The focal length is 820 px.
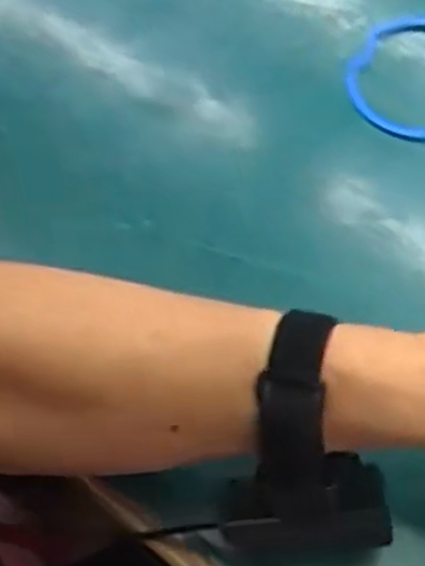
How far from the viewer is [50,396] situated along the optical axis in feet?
1.105

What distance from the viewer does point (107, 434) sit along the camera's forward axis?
1.121 feet

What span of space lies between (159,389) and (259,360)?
0.042 meters

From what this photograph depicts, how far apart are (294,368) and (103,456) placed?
3.75 inches

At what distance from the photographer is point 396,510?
392 mm

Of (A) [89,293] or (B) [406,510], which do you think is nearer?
(A) [89,293]

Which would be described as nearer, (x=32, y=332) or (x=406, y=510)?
(x=32, y=332)

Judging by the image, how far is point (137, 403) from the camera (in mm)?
331

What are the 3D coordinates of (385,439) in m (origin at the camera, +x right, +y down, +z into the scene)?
(0.066, 0.060, 0.314)

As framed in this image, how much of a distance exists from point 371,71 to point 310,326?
0.237 meters

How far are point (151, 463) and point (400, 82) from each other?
29.0 centimetres

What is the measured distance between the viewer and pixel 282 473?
0.333 metres

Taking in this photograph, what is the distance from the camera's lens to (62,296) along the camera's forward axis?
347mm

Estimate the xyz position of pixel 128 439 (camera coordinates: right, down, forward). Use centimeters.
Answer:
(-3.4, 6.4, 34.3)

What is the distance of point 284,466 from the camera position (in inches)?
13.00

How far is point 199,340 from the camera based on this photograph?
32.7 centimetres

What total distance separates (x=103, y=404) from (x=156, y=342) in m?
0.034

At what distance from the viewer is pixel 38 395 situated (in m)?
0.337

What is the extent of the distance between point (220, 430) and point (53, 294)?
0.089 m

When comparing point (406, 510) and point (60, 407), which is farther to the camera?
point (406, 510)

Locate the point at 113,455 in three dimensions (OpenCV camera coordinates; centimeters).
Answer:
(-4.1, 7.2, 35.1)
